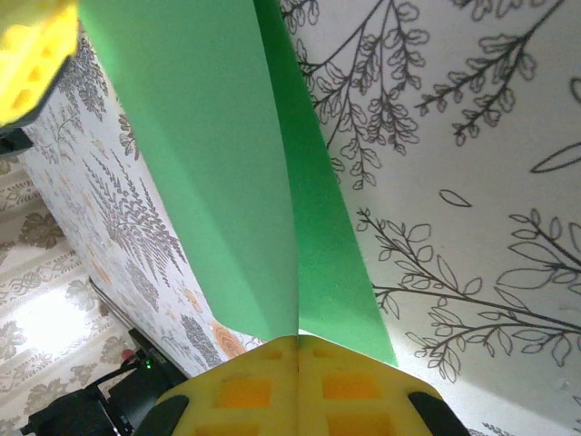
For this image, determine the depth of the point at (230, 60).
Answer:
8.5 centimeters
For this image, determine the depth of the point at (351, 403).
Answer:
6.0 centimeters
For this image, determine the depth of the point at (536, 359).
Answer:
6.7 centimeters
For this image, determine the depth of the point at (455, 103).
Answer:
5.5 centimeters
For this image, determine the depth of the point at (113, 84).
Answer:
14.0 centimeters
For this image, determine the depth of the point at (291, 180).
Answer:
9.1 centimeters
